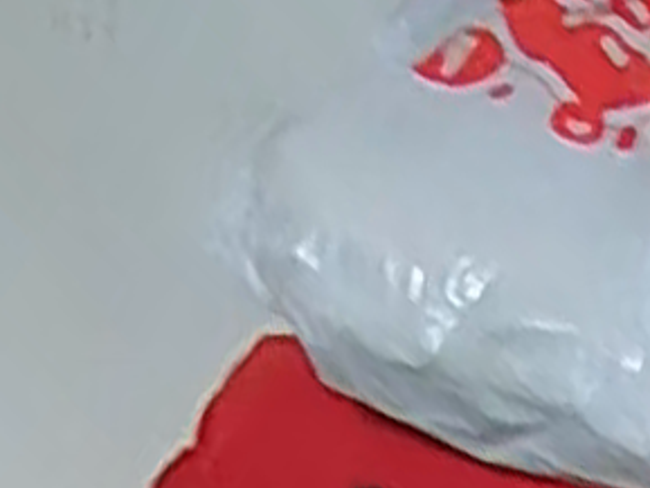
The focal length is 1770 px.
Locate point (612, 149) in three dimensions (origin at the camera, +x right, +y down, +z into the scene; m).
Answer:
(0.106, -0.035, 0.650)

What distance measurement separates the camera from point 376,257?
2.115ft

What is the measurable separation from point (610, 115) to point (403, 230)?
9.0cm

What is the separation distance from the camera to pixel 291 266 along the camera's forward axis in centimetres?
66.9

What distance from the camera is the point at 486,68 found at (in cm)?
68.4

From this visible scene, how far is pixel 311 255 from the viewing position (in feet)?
2.161

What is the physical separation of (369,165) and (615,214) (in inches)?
3.67

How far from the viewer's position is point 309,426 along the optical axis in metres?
0.742

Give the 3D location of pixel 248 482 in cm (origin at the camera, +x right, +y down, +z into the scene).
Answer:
(-3.3, 10.4, 76.8)

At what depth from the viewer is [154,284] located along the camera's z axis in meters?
1.384

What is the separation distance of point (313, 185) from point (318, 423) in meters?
0.122

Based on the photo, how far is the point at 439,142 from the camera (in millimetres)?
663

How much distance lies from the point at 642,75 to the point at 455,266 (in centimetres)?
11.2

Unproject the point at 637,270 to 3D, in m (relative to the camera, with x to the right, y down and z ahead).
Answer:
(0.111, 0.009, 0.621)

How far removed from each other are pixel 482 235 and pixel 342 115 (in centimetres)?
8.0

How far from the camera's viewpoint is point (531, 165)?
65.3 cm

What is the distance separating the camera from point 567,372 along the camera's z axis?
0.613 metres

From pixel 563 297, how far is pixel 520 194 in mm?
46
